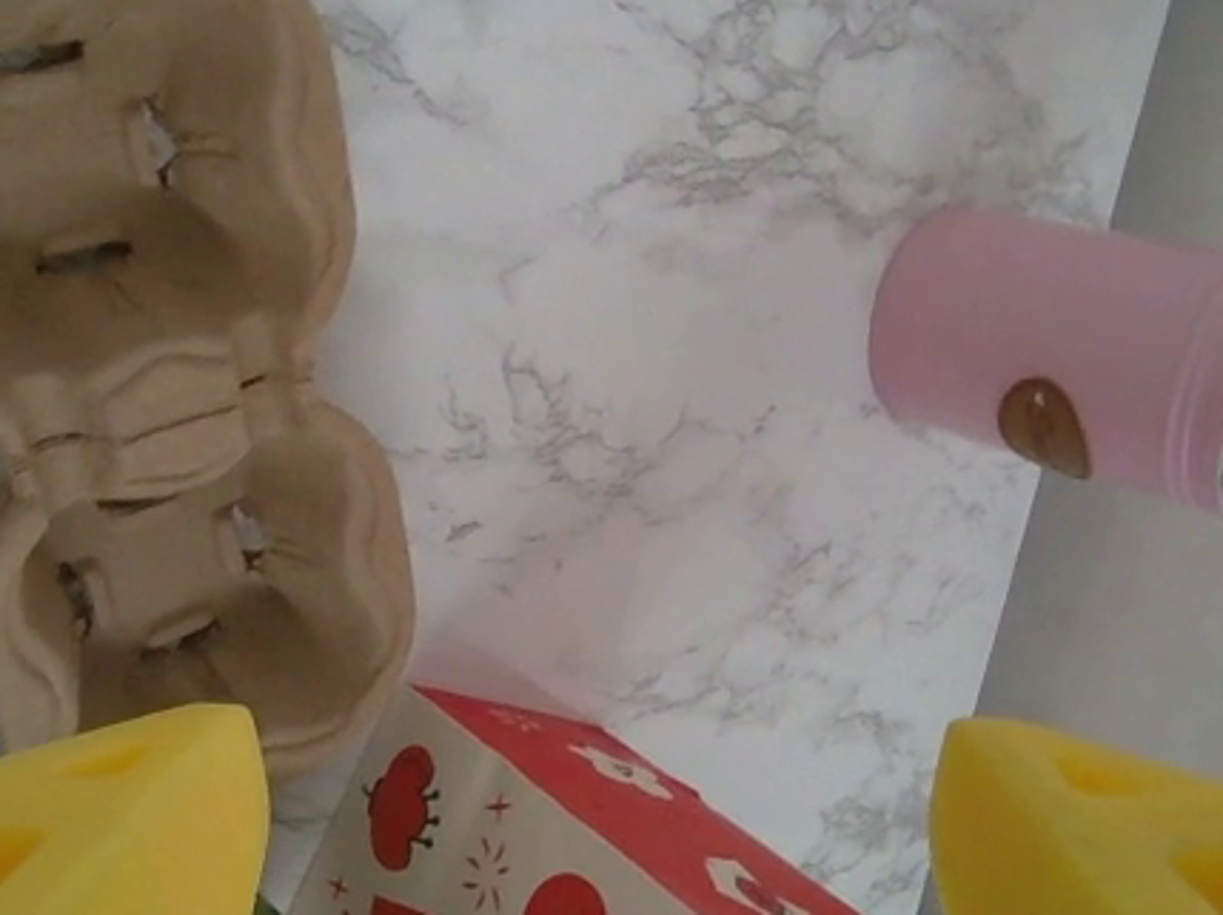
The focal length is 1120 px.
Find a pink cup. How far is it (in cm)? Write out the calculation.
Location: (1024, 332)
Edges: (1044, 462), (1107, 231)
Span in pixels = √((1107 - 1044)² + (462 - 231)²) = 239 px
True span ≈ 9.8 cm
Depth = focal length · true span / span in pixels = 1120 · 9.8 / 239 = 45.9 cm
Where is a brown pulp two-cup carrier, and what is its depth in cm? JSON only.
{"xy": [61, 112], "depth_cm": 25.3}
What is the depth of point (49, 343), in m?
0.242
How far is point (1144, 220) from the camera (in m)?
0.693
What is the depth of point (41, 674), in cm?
24.5
